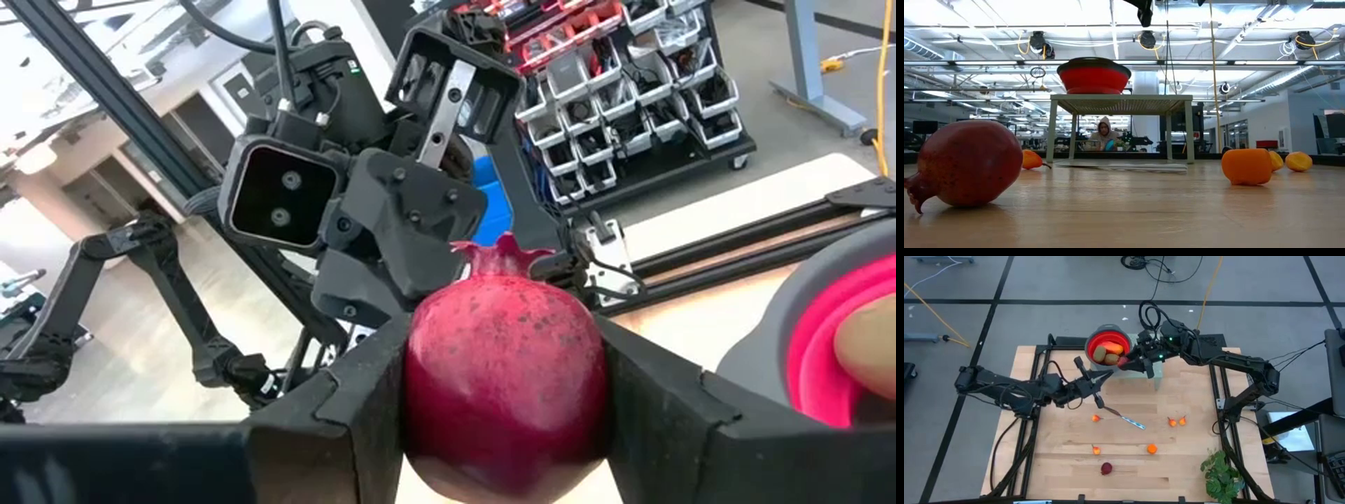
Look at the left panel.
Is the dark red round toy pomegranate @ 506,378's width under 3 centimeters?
No.
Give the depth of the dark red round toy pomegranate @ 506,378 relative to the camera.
Estimated at 0.083 meters.
